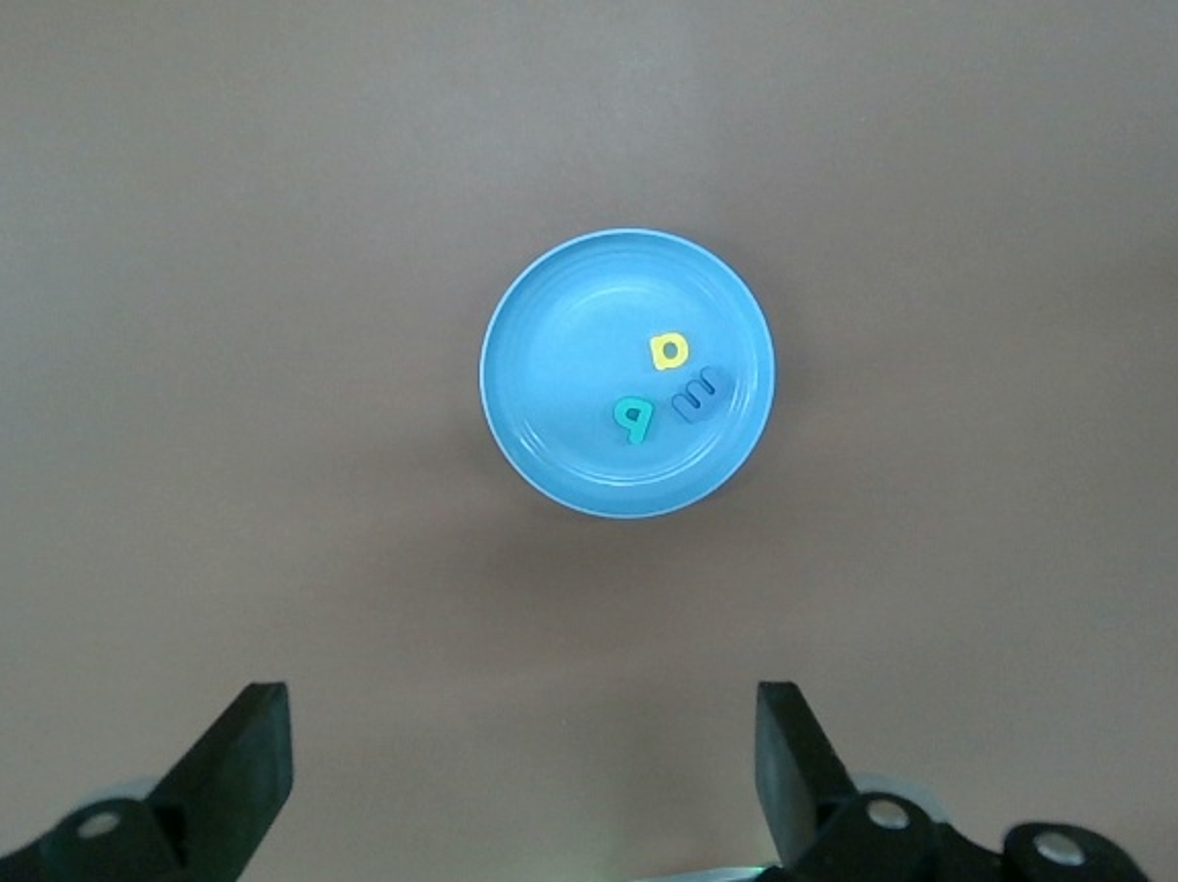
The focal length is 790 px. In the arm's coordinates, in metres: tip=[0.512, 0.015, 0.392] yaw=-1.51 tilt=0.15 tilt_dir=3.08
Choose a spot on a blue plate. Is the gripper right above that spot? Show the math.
Blue plate: pixel (625, 366)
Going straight down, the gripper lands at: (571, 356)
Error right in the picture ~ 0.037 m
Error up in the picture ~ -0.008 m
Picture right, in the arm's axes = (cos(yaw), sin(yaw)) = (cos(-1.51), sin(-1.51)) = (0.061, -0.998)
Picture up, in the arm's axes = (-sin(yaw), cos(yaw)) = (0.998, 0.061)
Move = error right * picture right + error up * picture up = 0.037 * (0.061, -0.998) + (-0.008) * (0.998, 0.061) = (-0.006, -0.037) m
Goal = tip + move = (0.512, 0.015) + (-0.006, -0.037) = (0.506, -0.022) m
Length of the move = sqrt((-0.006)**2 + (-0.037)**2) = 0.037 m
Lined up (within 0.02 m)? 0.037 >= 0.02, so no
